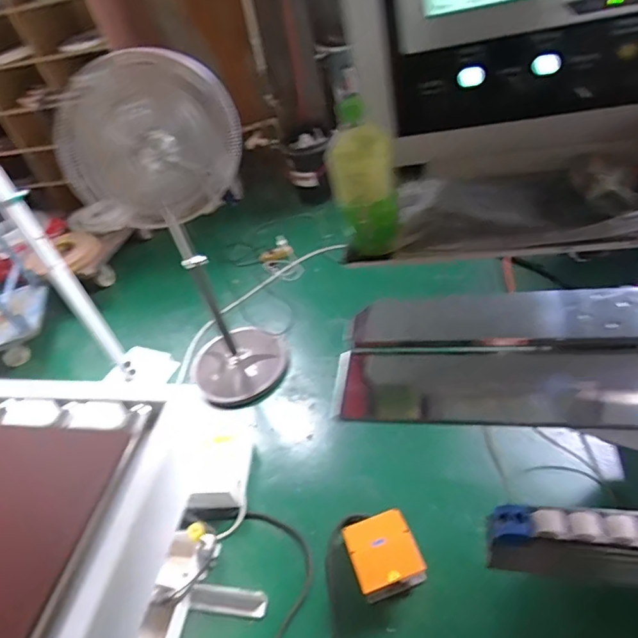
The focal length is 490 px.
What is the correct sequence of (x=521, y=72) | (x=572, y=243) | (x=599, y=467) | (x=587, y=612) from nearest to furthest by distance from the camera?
(x=572, y=243) → (x=521, y=72) → (x=587, y=612) → (x=599, y=467)

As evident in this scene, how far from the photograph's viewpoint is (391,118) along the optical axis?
0.84m

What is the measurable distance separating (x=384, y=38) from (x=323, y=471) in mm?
1351

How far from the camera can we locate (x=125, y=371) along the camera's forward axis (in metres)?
2.06

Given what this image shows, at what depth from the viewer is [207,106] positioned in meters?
1.43

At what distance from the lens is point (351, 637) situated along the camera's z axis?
134.5cm

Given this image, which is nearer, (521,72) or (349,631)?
(521,72)

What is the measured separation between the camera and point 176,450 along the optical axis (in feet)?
5.58

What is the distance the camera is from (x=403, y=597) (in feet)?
4.58

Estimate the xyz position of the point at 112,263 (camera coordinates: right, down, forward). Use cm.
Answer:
(-114.9, -30.8, 274.7)

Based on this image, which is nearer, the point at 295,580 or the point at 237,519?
the point at 295,580

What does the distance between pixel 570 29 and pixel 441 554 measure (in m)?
1.34

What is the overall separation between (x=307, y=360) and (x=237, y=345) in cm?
30.3

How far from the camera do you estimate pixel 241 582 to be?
1.48 metres

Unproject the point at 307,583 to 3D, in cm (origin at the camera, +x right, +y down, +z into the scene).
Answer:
(-3.3, 77.3, 144.3)

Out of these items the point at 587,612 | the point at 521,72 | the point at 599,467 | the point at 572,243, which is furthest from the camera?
the point at 599,467

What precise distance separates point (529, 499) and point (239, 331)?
1206 mm

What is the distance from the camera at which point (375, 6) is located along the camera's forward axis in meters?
0.72

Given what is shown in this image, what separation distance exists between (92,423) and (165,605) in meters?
0.78

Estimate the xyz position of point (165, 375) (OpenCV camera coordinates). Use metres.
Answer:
(-0.666, 0.243, 2.144)

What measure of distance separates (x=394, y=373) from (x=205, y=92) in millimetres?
978

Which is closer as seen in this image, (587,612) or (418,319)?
(418,319)

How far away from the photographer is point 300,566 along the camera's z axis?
147.7 centimetres
